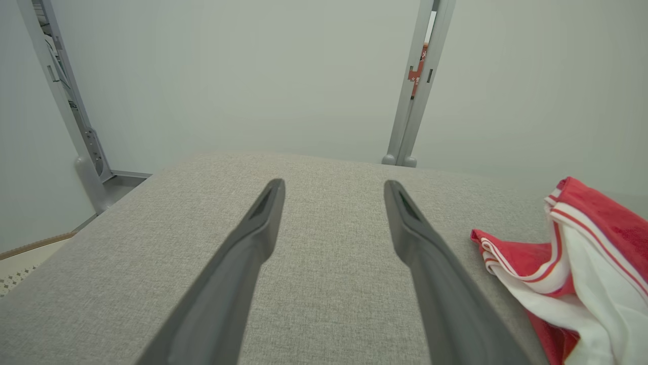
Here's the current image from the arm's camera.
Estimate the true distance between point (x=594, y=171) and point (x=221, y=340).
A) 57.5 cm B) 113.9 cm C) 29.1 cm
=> B)
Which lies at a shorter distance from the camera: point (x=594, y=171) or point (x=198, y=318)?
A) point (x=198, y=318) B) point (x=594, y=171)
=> A)
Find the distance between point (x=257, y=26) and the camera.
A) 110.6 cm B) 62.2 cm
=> B)
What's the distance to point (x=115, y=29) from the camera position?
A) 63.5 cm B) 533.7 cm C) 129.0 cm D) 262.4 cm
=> A)
